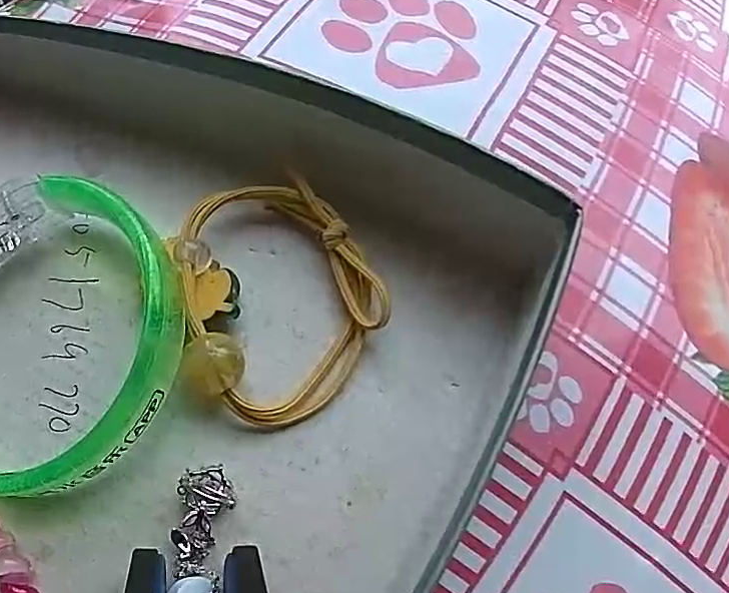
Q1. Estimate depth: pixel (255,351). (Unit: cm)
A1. 13.5 cm

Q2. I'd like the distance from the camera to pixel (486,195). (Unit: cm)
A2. 12.5 cm

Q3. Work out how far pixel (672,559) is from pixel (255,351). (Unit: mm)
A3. 112 mm

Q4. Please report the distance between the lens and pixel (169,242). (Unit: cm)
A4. 13.5 cm

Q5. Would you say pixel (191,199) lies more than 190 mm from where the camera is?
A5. no

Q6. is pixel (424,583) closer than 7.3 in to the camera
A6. yes

